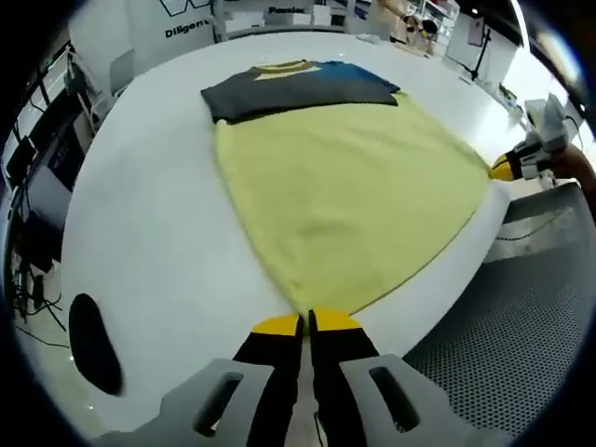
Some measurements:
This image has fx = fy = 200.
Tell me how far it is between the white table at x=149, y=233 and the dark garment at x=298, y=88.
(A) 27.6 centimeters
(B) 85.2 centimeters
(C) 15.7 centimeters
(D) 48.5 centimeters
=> A
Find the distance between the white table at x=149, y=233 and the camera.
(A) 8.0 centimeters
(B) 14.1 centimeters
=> B
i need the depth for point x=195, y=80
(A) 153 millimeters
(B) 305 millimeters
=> B
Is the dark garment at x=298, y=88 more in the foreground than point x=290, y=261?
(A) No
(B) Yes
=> A
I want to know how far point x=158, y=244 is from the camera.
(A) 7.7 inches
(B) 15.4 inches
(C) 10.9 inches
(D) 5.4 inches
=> D
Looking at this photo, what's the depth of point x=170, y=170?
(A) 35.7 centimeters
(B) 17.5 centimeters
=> B
